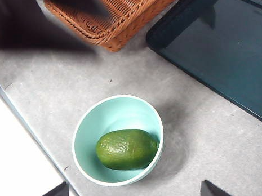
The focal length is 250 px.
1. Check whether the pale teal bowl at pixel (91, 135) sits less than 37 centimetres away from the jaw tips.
yep
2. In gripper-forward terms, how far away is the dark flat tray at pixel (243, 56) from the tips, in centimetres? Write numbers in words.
twenty-eight centimetres
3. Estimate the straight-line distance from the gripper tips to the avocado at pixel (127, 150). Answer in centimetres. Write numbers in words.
eighteen centimetres
